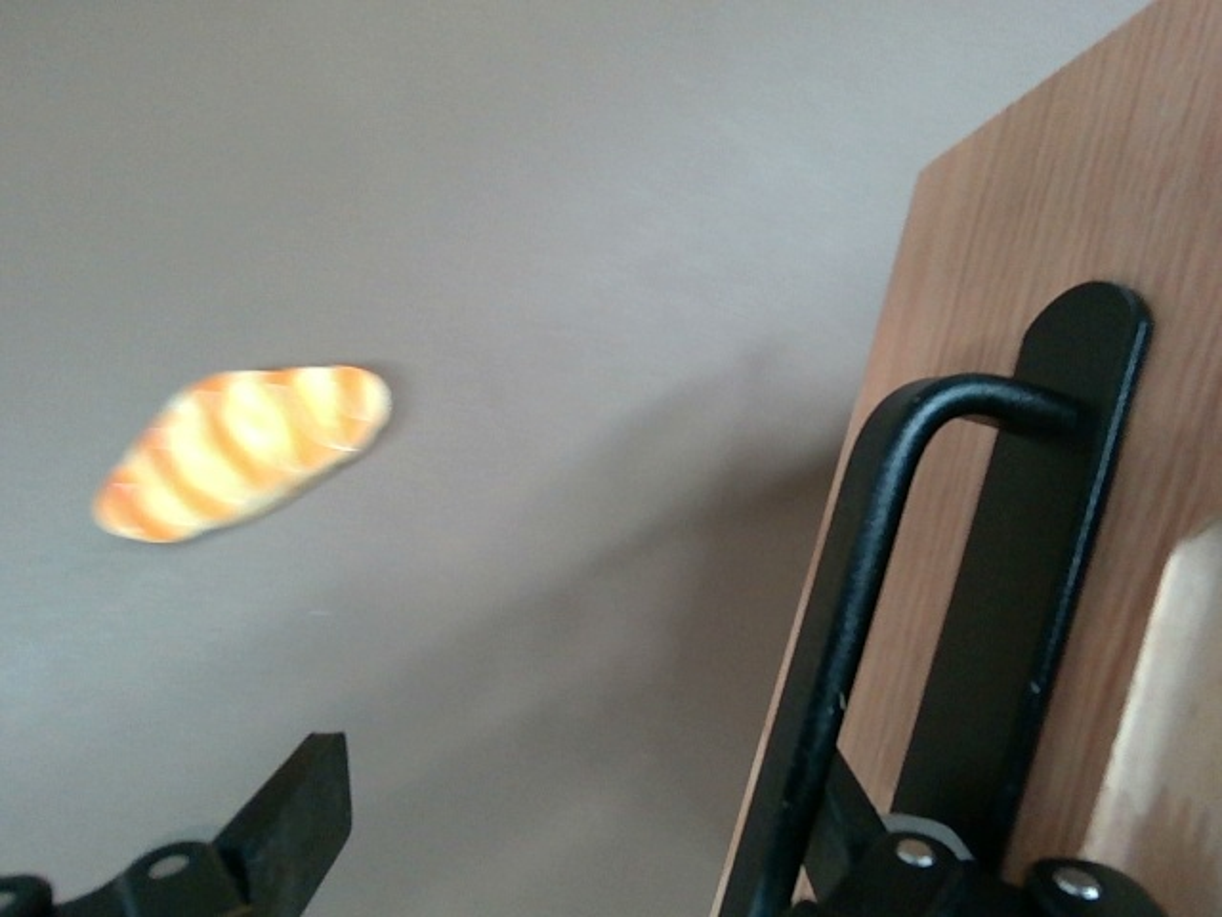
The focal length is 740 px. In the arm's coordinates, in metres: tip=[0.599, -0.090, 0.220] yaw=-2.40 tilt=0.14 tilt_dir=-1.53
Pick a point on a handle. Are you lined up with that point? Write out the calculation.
Handle: pixel (854, 554)
Spot straight below the gripper: (552, 549)
Offset right in the image ≈ 0.046 m
Offset up in the image ≈ 0.041 m
Image right, in the arm's axes = (cos(yaw), sin(yaw)) = (cos(-2.40), sin(-2.40)) = (-0.737, -0.675)
Image up, in the arm's axes = (-sin(yaw), cos(yaw)) = (0.675, -0.737)
Move = offset right × image right + offset up × image up = 0.046 × (-0.737, -0.675) + 0.041 × (0.675, -0.737) = (-0.006, -0.061) m
Goal = tip + move = (0.599, -0.090) + (-0.006, -0.061) = (0.593, -0.151) m
Distance to move = √((-0.006)² + (-0.061)²) = 0.061 m
Lined up (within 0.02 m)? 0.061 ≥ 0.02, so no
